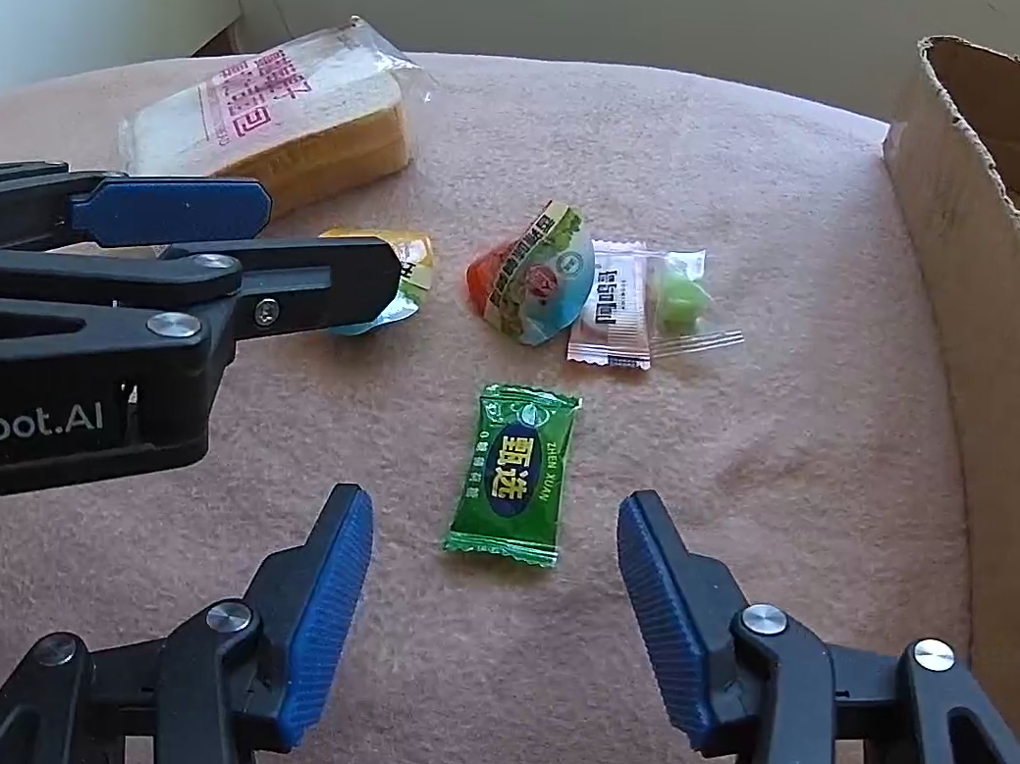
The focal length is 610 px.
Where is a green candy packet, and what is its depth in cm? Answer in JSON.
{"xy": [513, 477], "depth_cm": 13.8}
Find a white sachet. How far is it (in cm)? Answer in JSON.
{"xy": [615, 309], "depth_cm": 16.6}
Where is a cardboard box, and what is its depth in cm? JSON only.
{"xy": [1005, 357], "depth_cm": 10.9}
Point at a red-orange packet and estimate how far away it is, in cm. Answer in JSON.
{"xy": [535, 282], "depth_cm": 15.9}
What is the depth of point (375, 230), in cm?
19.4
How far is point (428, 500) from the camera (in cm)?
14.3
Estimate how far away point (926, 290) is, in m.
0.169
